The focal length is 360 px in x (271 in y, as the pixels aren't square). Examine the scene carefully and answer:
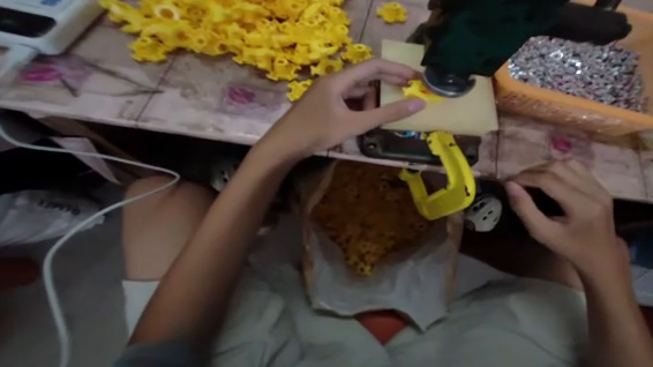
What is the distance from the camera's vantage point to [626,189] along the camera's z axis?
34.4 centimetres

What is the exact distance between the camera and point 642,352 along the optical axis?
28.9 cm

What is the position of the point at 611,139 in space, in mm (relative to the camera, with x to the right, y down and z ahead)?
(322, -65, 363)

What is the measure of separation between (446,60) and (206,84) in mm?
238

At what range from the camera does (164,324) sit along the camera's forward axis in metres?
0.326

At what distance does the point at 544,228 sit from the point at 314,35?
324 mm

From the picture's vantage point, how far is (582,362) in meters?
0.364

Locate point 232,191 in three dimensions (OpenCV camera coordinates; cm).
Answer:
(-7.4, 0.8, 30.5)

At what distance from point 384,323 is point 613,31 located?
537 mm

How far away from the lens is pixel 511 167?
1.133 feet

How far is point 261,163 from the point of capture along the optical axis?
0.974ft

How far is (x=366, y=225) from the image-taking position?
0.808 meters

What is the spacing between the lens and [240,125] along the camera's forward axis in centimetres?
35.0

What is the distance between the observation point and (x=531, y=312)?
1.336ft

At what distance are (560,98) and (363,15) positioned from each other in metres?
0.262

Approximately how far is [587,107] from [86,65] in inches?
19.26

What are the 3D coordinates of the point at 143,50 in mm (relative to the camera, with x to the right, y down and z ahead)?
(-171, -168, 361)
